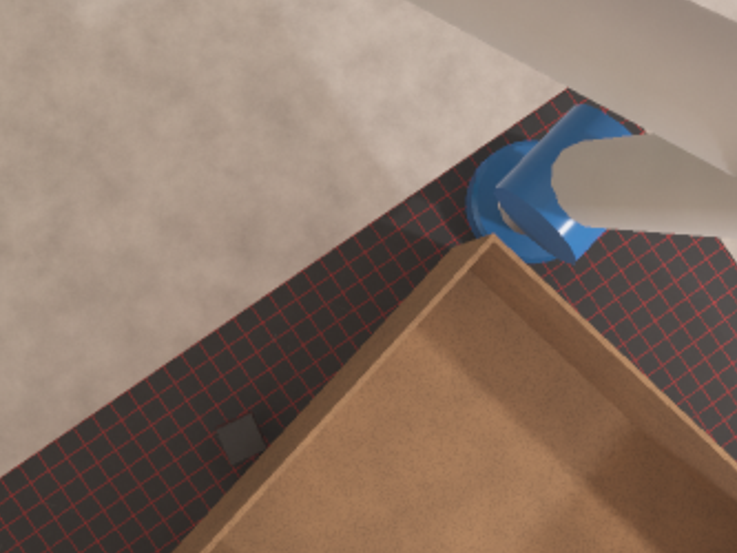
**What distance is the block at (x=242, y=439) from the camera at?**
0.884 m.

**Let me know the depth of point (x=445, y=428).**
0.930 m.

**i need the depth for point (x=485, y=193)**
0.908 m.

